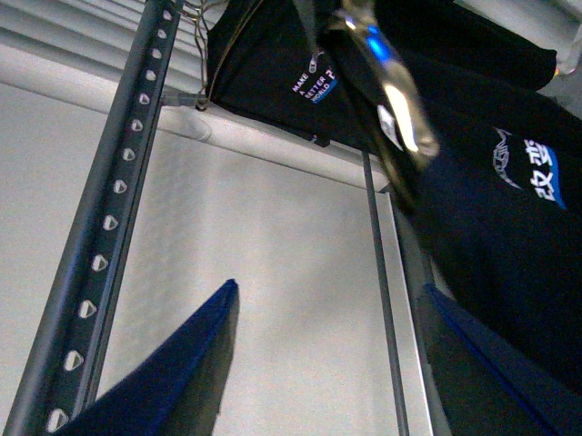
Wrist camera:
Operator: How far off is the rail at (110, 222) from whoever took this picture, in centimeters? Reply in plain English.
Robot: The depth of the rail at (110, 222) is 45.5 cm.
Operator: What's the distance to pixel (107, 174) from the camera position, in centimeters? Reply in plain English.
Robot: Along the camera's viewing axis, pixel (107, 174) is 47.3 cm out.
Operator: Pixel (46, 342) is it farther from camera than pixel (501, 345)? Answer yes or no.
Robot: yes
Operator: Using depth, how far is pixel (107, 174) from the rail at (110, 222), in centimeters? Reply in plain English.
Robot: Going straight from pixel (107, 174) to the rail at (110, 222) covers 6.7 cm.
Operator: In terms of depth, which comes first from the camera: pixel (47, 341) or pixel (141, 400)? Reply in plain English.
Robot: Comparing pixel (47, 341) and pixel (141, 400), the smaller distance from the camera belongs to pixel (141, 400).
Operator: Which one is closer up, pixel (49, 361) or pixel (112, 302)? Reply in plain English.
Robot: Measured from the camera, the closer of pixel (49, 361) and pixel (112, 302) is pixel (49, 361).
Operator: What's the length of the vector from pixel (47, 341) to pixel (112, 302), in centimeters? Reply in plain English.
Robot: The 3D distance between pixel (47, 341) and pixel (112, 302) comes to 7.9 cm.
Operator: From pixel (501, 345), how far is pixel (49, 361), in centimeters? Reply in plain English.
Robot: As the crow flies, pixel (501, 345) to pixel (49, 361) is 39.4 cm.
